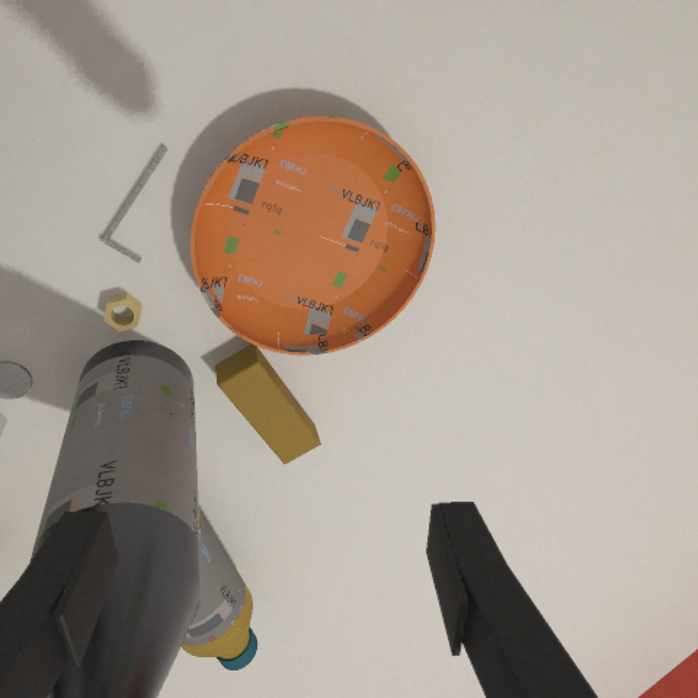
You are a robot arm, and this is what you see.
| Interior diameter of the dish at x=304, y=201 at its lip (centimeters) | 11.4 |
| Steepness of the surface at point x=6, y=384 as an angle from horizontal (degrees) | 0 |
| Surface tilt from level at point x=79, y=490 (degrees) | 90 |
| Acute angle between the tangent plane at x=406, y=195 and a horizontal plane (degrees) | 40 |
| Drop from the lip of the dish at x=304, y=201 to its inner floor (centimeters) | 1.8 |
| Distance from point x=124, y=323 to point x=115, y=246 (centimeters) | 3.9 |
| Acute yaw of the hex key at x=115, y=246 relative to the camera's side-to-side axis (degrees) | 49 |
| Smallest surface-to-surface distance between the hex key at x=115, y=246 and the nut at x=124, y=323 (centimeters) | 1.7 |
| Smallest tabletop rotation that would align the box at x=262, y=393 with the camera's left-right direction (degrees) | 64 |
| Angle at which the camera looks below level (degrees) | 55 |
